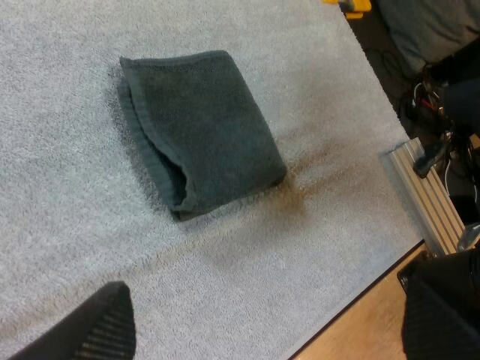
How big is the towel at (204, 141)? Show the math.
Real size ≈ 15.6 cm
Edge pixels: (168, 58), (230, 200)
Size in pixels = √((230 - 168)² + (200 - 58)²) = 155 px
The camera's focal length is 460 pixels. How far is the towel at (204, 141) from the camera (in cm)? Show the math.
Depth = focal length · real size / size in pixels = 460 · 15.6 / 155 = 46.3 cm
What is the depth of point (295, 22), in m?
0.621
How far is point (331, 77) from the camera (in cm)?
62.7
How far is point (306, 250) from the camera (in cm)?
49.2
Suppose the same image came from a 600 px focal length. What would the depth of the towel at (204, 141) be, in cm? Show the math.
Depth = focal length · real size / size in pixels = 600 · 15.6 / 155 = 60.4 cm
